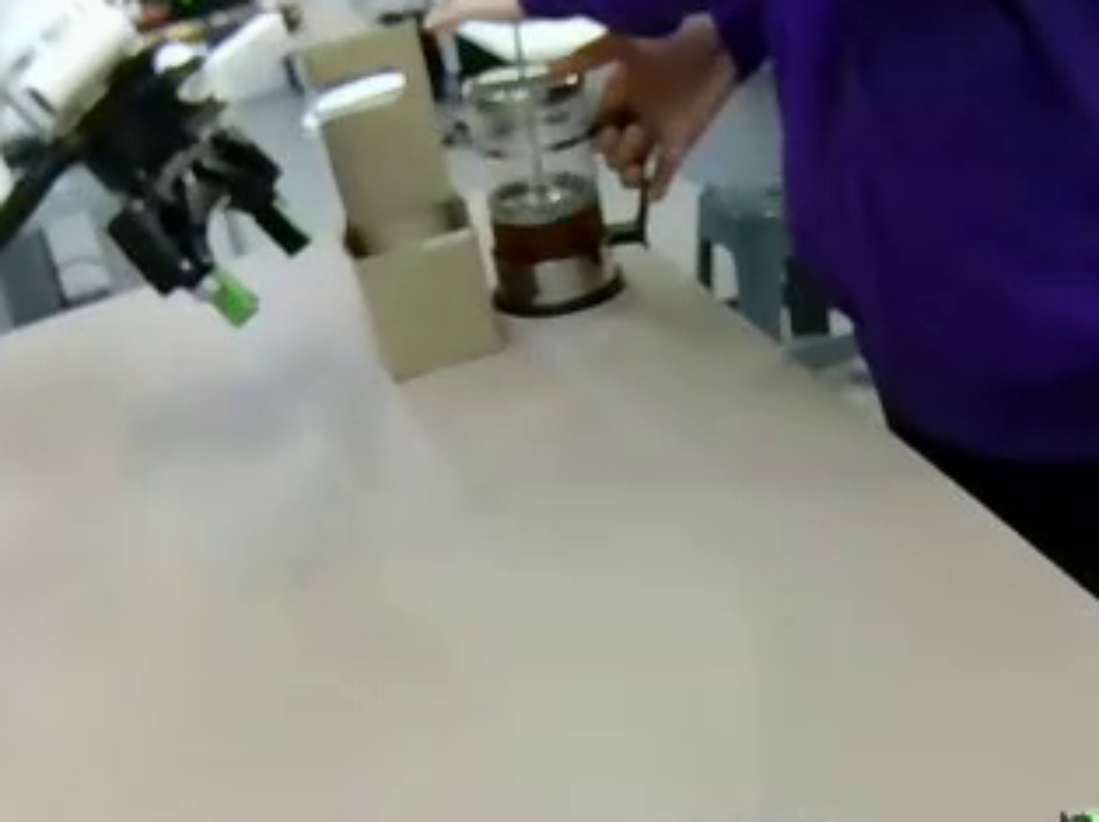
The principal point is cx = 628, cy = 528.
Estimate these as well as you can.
pos of the brown carrier relative to cam, x right, y down, z forward, in cm
Answer: [-13.6, -16.5, 84.6]
Give the 3D coordinates of the dark drink relative to the camera origin, in cm, with the axis convention x right, y down, z forward.
Answer: [-5.7, -19.6, 90.7]
